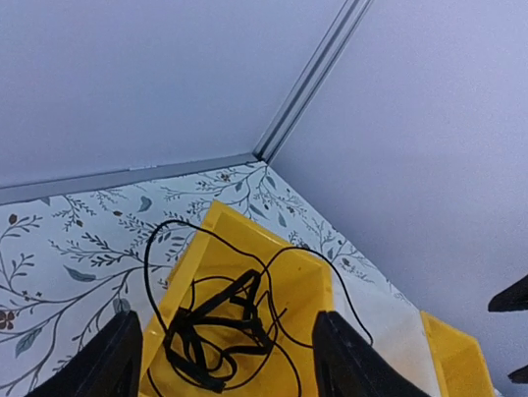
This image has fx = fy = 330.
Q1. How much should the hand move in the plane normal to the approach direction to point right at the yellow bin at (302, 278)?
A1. 6.5 cm to the right, 12.2 cm down

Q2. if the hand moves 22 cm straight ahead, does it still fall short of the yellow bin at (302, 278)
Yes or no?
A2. No

